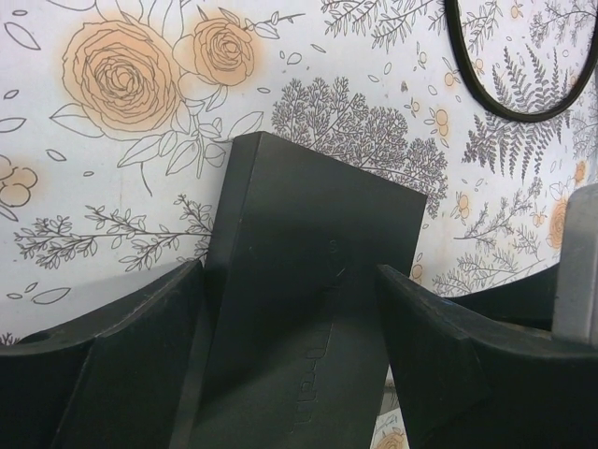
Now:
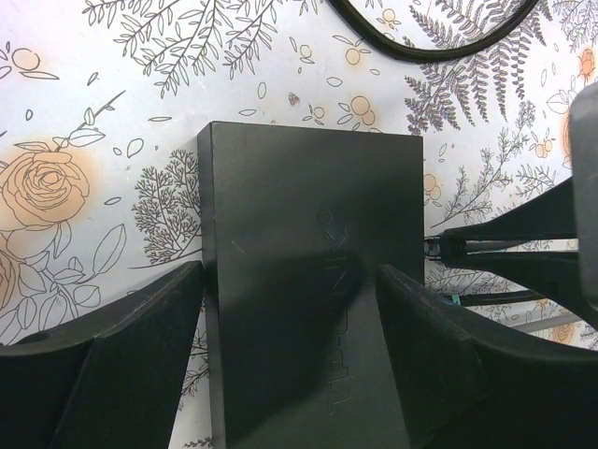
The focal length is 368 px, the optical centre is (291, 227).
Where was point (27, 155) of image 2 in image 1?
[223, 20]
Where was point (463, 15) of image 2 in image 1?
[521, 92]
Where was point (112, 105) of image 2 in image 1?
[293, 19]
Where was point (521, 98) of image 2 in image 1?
[536, 173]
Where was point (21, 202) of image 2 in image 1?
[203, 53]
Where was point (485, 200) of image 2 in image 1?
[493, 238]
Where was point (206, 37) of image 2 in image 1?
[368, 9]
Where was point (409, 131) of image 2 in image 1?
[464, 155]
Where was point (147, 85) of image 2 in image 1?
[319, 19]
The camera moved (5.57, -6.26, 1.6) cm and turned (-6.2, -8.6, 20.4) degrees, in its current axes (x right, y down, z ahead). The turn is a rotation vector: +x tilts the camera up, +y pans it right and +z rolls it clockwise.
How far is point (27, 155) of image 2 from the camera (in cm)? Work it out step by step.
Match in image 1: (223, 20)
Lens distortion: small
Corrected for the turn = (223, 20) rotated by (6.2, 8.6, -20.4) degrees = (199, 2)
Shift in x = 199 − 27 = 172 px
Pixels from centre = 199 − 291 = -92 px
Depth = (focal length × move right − pixels from centre × move ahead) / shift = (368 × 5.57 − (-92) × 1.6) / 172 = (2049.76 − (-147.2)) / 172 = 2196.96 / 172 = 12.8 cm
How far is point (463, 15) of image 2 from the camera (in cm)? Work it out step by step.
Match in image 1: (521, 92)
Lens distortion: small
Corrected for the turn = (521, 92) rotated by (6.2, 8.6, -20.4) degrees = (540, -69)
Shift in y = -69 − 15 = -84 px
Pixels from centre = -69 − 227 = -296 px
Depth = (focal length × move down − pixels from centre × move ahead) / shift = (368 × (-6.26) − (-296) × 1.6) / (-84) = (-2303.68 − (-473.6)) / (-84) = -1830.08 / (-84) = 21.8 cm
